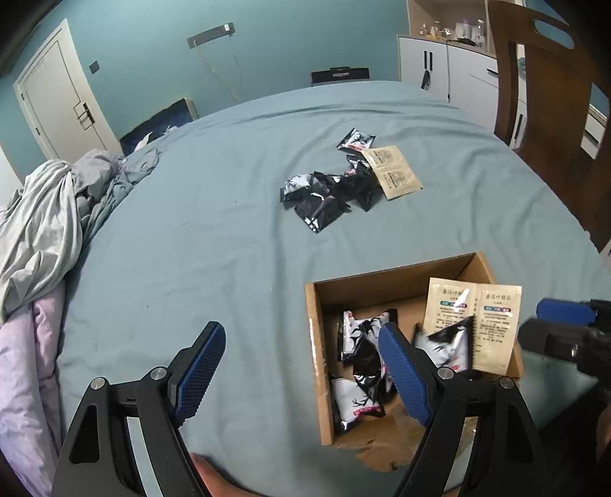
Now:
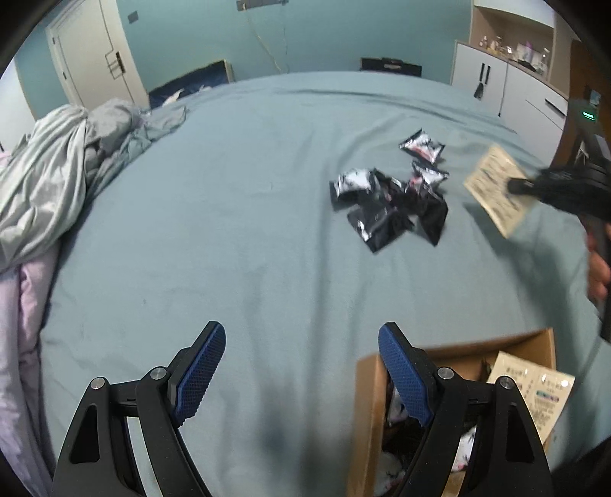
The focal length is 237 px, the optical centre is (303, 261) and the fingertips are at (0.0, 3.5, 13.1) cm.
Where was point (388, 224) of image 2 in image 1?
[325, 208]
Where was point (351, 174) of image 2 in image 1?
[294, 179]
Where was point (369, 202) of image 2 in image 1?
[311, 196]
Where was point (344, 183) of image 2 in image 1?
[290, 186]
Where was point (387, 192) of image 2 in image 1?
[325, 187]
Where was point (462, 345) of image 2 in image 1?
[389, 271]
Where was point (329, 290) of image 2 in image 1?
[285, 266]
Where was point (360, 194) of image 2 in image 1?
[303, 192]
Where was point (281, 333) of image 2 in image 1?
[252, 303]
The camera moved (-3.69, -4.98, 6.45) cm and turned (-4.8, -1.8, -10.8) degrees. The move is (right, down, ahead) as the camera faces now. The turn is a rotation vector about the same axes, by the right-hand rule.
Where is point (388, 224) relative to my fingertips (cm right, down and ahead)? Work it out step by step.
In image 1: (325, 208)
Lens distortion: too large to triangulate
Depth ≈ 25.0 cm
Right of the camera ≈ 9.5 cm
Down from the camera ≈ -4.1 cm
From the fingertips = (right, down, depth) - fingertips = (9.5, -4.1, 25.0) - (0.0, 3.5, 13.1) = (9.5, -7.6, 11.9) cm
Between the fingers? no
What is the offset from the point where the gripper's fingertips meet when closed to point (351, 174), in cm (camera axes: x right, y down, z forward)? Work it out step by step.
In image 1: (294, 179)
Lens distortion: too large to triangulate
Depth ≈ 28.0 cm
Right of the camera ≈ 6.1 cm
Down from the camera ≈ -10.9 cm
From the fingertips = (right, down, depth) - fingertips = (6.1, -10.9, 28.0) - (0.0, 3.5, 13.1) = (6.1, -14.4, 14.9) cm
Between the fingers? no
